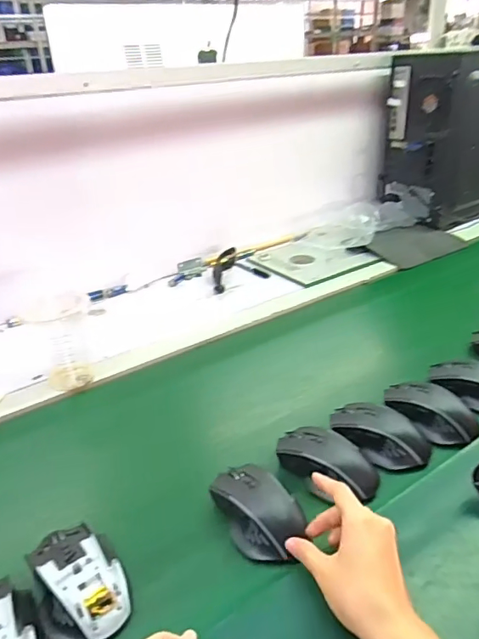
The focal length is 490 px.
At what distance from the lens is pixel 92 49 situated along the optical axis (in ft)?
3.344

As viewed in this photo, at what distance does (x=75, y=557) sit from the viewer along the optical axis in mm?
431

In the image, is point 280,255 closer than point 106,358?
No

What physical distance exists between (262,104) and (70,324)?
2.414 feet

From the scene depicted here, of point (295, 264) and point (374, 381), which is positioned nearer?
point (374, 381)

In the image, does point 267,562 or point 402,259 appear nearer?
point 267,562

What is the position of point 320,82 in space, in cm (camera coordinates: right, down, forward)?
(18.7, -54.5, 113.7)

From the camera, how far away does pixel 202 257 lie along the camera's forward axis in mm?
1103

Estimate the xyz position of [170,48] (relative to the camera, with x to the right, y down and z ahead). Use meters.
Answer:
(-0.147, -0.576, 1.047)

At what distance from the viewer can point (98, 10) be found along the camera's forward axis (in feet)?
3.299

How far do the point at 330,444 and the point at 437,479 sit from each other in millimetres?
121

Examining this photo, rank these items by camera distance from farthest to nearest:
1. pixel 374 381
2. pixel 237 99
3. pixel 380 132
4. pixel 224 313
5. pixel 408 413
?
pixel 380 132, pixel 237 99, pixel 224 313, pixel 374 381, pixel 408 413

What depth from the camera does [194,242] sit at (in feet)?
4.109

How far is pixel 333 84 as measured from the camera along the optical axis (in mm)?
1144

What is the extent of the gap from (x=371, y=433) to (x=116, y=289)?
61.3 cm

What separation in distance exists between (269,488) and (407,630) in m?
0.179

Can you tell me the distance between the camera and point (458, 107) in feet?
3.581

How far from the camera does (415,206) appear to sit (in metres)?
1.208

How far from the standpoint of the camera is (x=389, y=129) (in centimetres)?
122.6

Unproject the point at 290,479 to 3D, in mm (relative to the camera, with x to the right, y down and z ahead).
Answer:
(58, 182, 562)

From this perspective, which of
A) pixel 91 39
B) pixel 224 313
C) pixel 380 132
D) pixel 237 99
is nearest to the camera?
pixel 224 313

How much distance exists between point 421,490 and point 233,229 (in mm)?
887

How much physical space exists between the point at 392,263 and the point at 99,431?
0.671 meters
